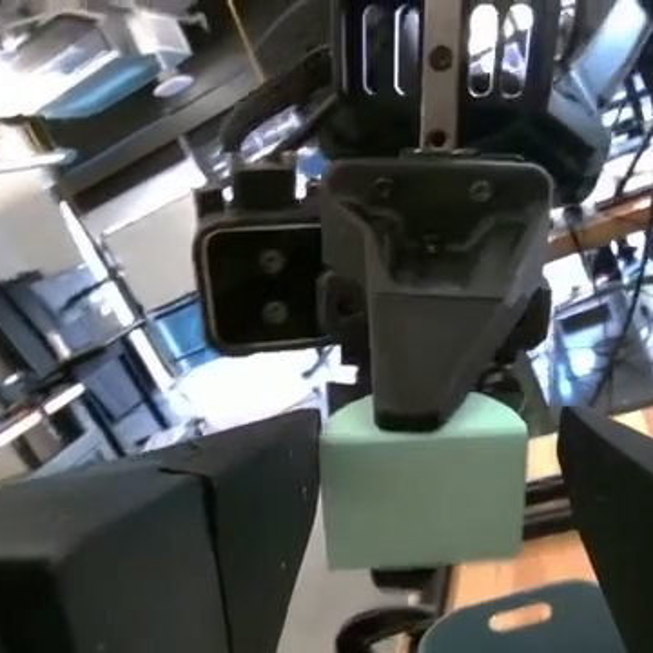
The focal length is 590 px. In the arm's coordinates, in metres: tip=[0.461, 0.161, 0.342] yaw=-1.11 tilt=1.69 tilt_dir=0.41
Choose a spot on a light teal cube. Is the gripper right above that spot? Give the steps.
Light teal cube: pixel (421, 488)
Spot straight below the gripper: (439, 435)
Gap right in the picture: about -0.006 m
Gap up in the picture: about -0.008 m
Picture right, in the arm's axes = (cos(yaw), sin(yaw)) = (cos(-1.11), sin(-1.11)) = (0.445, -0.896)
Picture up, in the arm's axes = (-sin(yaw), cos(yaw)) = (0.896, 0.445)
Move = gap right * picture right + gap up * picture up = -0.006 * (0.445, -0.896) + (-0.008) * (0.896, 0.445) = (-0.010, 0.002) m
Goal = tip + move = (0.461, 0.161) + (-0.010, 0.002) = (0.451, 0.163) m
Length of the move = sqrt((-0.010)^2 + 0.002^2) = 0.010 m
Lined up (within 0.02 m)? 0.010 < 0.02, so yes
